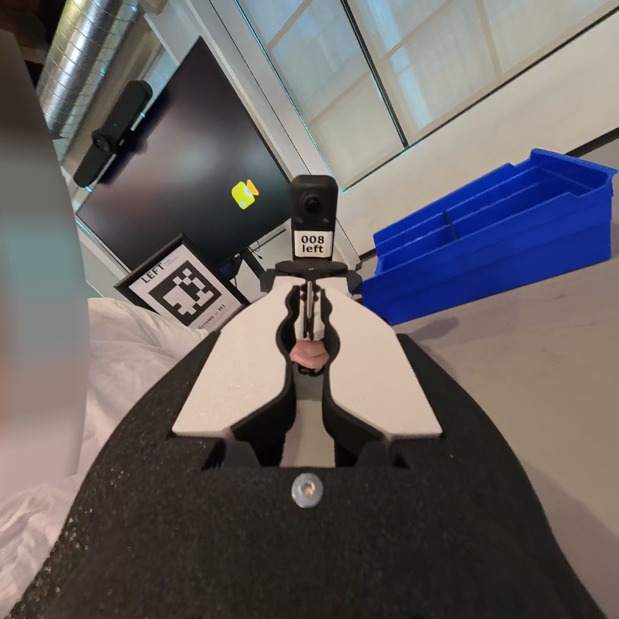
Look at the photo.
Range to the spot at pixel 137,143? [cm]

163.3cm

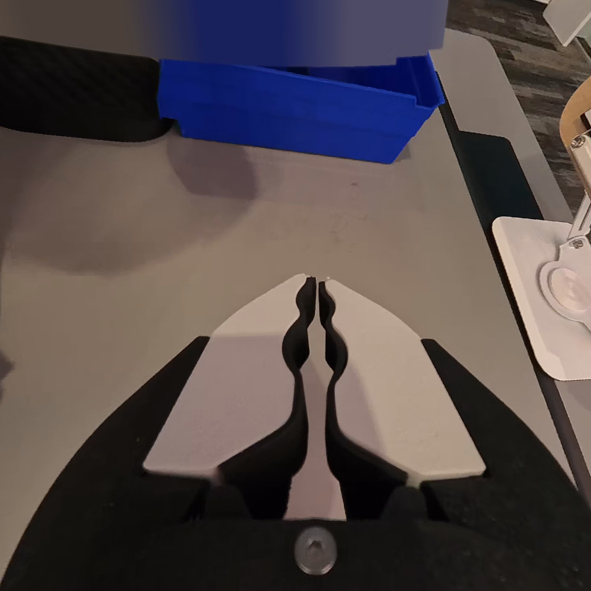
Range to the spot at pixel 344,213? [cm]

41.3cm

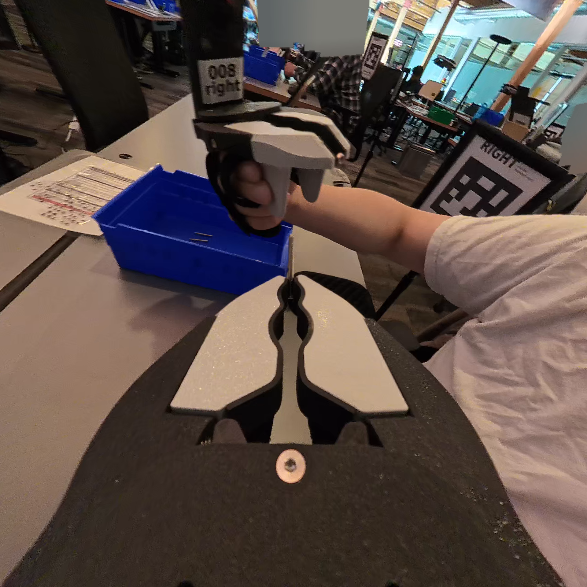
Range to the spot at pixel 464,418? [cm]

6.3cm

